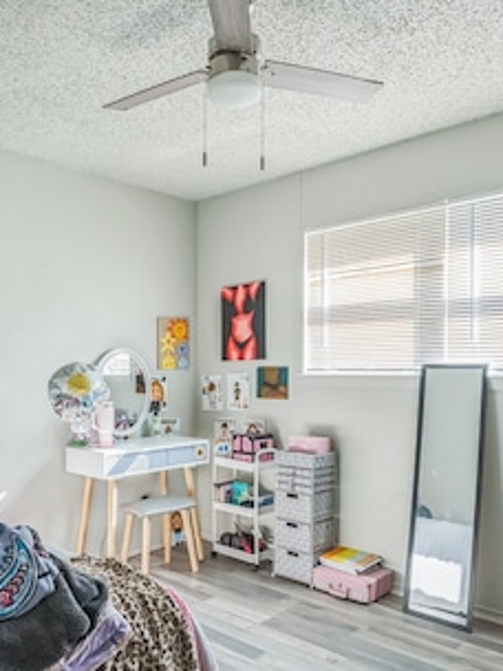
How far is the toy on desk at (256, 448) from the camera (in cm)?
372.4
